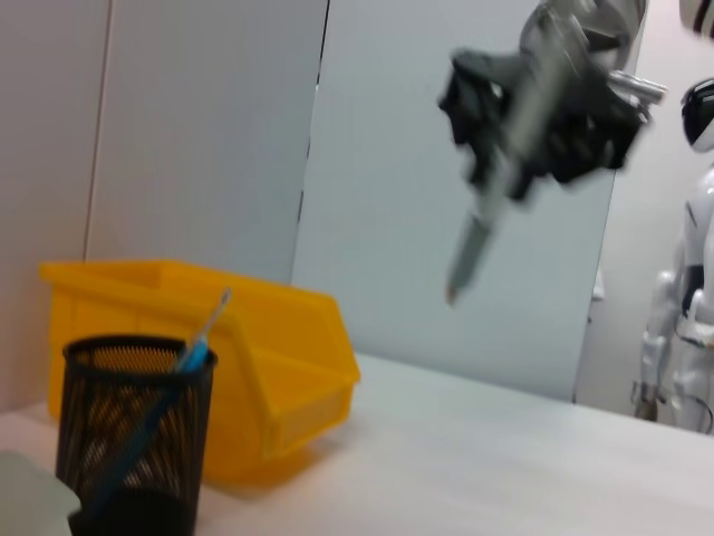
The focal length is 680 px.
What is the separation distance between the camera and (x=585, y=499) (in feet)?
1.750

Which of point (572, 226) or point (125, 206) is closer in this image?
point (125, 206)

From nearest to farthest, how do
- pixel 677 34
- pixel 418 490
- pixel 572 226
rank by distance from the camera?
pixel 418 490 → pixel 572 226 → pixel 677 34

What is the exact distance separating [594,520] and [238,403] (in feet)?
0.892

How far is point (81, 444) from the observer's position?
35.5cm

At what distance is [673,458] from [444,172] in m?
0.431

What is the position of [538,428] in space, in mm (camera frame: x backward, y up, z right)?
(-698, -161, 193)

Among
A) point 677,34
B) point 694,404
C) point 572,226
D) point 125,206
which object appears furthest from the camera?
point 677,34

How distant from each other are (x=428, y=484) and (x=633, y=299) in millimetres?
2109

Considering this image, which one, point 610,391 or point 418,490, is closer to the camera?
point 418,490

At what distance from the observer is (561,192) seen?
2.783 feet

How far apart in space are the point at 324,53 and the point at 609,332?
1.870 meters

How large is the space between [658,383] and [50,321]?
81.67 inches

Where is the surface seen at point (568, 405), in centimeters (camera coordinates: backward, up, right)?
(-79.6, -15.8, 25.5)

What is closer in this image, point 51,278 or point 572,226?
point 51,278

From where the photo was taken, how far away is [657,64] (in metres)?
2.314

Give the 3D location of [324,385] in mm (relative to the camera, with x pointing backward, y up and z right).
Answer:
(-555, -94, -21)

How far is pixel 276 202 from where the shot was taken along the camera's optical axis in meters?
0.896

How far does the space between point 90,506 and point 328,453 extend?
0.752 ft

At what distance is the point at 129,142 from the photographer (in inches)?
24.27

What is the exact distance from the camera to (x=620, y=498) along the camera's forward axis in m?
0.546

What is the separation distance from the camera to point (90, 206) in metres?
0.586

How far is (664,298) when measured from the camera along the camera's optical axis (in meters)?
2.140
